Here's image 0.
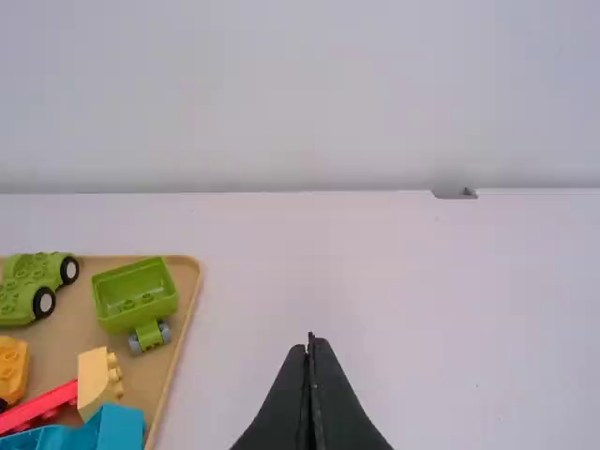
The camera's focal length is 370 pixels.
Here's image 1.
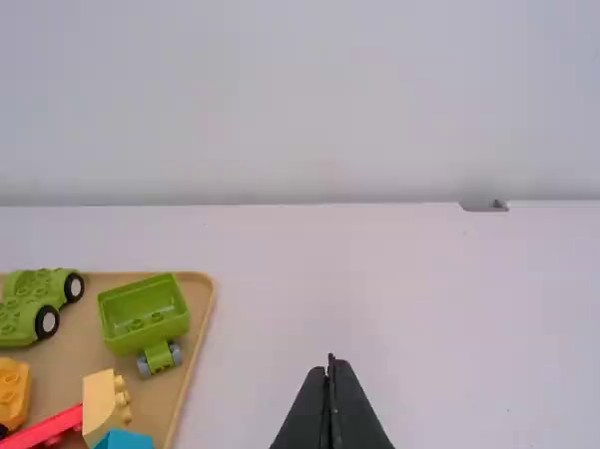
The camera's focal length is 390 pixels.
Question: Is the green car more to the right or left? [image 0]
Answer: Left.

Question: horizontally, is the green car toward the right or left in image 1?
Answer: Left.

